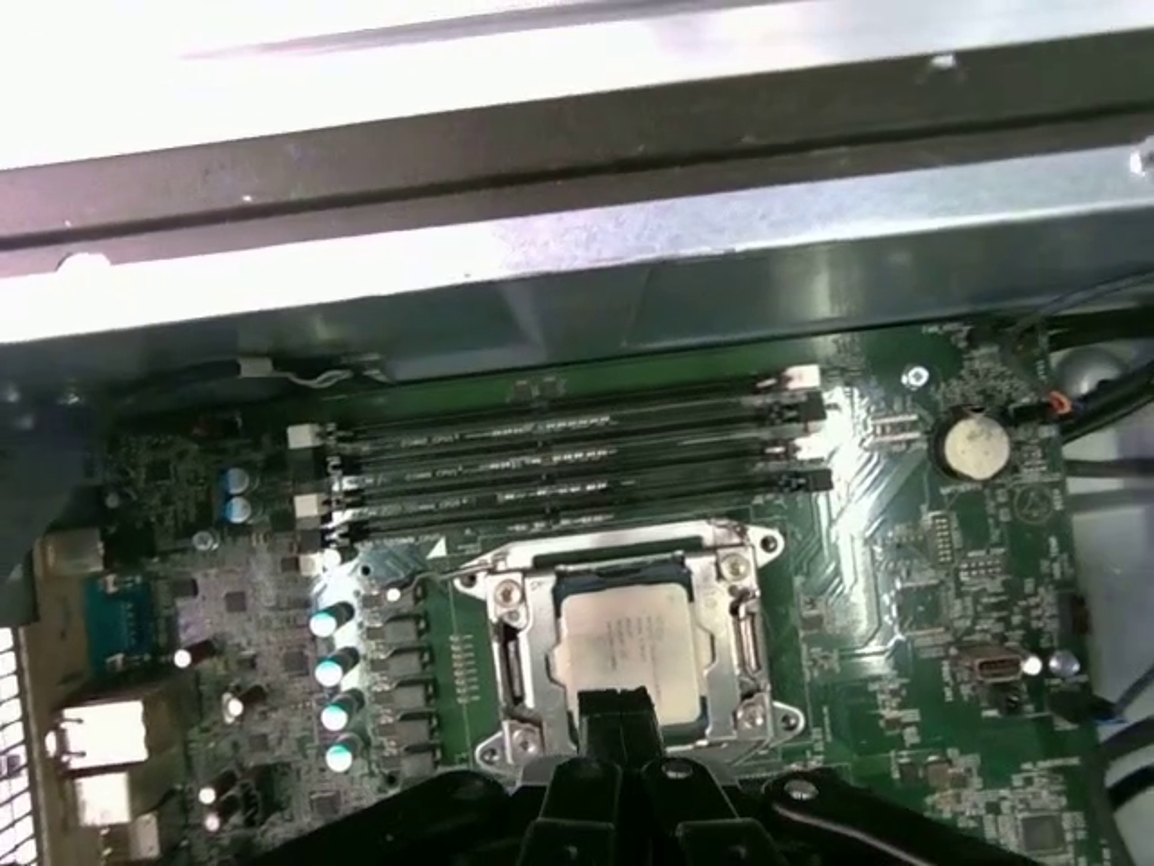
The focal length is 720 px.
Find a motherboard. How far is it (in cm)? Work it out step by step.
Location: (354, 594)
Edge pixels: (83, 609), (1076, 591)
Span in the image = sqrt((1076 - 83)^2 + (609 - 591)^2) = 993 px
Actual span ≈ 30.6 cm
Depth = focal length * actual span / span in the image = 720 * 30.6 / 993 = 22.2 cm
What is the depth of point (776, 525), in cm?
22.3
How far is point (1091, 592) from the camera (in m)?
0.234
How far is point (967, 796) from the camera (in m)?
0.222
